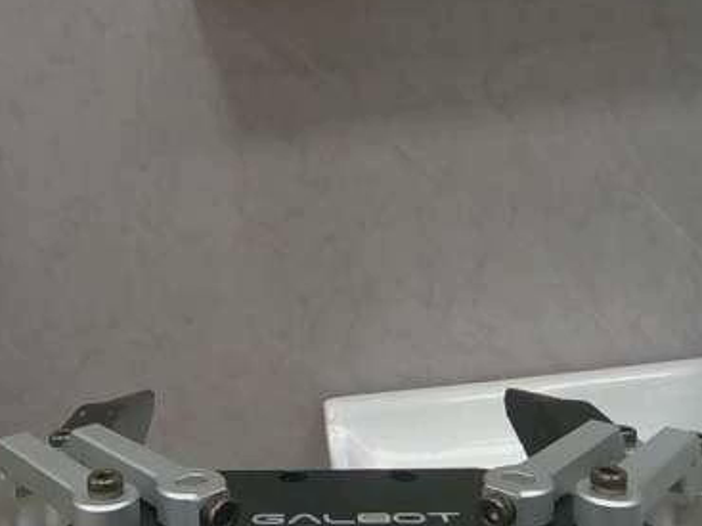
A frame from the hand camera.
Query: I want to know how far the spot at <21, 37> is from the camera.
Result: 590 millimetres
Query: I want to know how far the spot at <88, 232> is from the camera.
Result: 635 millimetres
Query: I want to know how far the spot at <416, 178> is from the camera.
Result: 652 millimetres
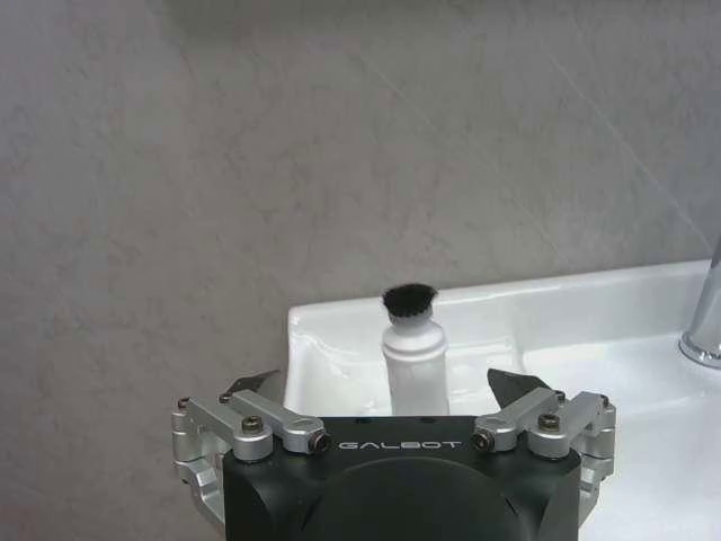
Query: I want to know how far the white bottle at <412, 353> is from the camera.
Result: 254 millimetres
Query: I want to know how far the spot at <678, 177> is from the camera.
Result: 421 millimetres
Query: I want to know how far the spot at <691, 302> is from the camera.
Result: 441 millimetres
